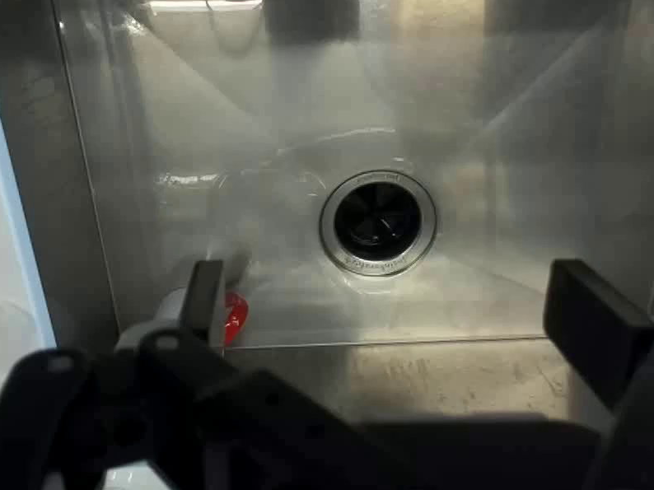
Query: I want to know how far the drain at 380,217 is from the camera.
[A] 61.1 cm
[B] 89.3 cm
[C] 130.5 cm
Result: A
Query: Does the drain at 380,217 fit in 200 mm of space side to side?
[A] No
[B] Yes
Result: B
